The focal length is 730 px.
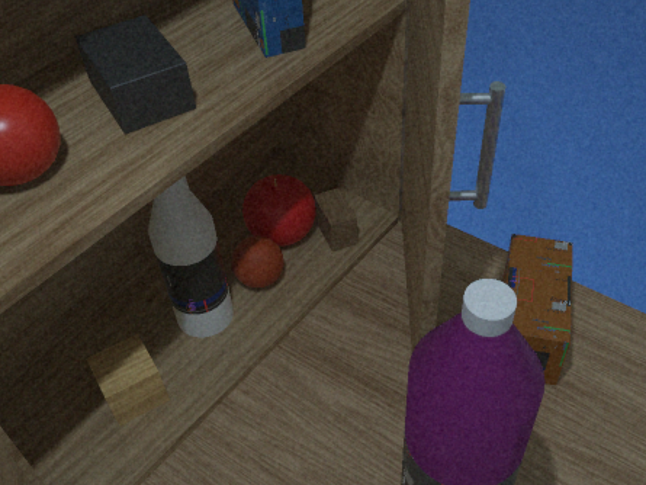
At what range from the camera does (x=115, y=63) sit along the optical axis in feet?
1.77

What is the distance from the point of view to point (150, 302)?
80.8cm

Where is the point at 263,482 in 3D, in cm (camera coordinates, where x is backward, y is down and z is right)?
(-67.3, 21.9, -5.4)

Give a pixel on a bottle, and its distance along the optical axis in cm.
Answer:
(190, 262), 68.6 cm

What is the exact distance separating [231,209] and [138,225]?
136 mm

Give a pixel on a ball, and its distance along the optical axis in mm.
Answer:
(257, 262), 774 mm

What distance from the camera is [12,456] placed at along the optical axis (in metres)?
0.52

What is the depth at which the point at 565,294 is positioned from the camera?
705mm

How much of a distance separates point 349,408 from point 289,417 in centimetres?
5.9

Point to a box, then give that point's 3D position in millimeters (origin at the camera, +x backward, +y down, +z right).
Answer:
(542, 296), at (-704, 53, 215)

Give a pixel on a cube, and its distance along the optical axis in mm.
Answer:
(128, 379), 682 mm

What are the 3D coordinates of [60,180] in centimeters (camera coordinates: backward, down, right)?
(-51.9, -4.3, -18.3)

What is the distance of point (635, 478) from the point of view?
65.3cm

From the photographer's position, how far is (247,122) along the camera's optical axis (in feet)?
1.85

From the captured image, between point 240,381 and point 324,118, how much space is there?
1.043 ft

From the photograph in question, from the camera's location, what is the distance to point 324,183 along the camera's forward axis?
923 mm

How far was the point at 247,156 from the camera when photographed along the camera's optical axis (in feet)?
2.94
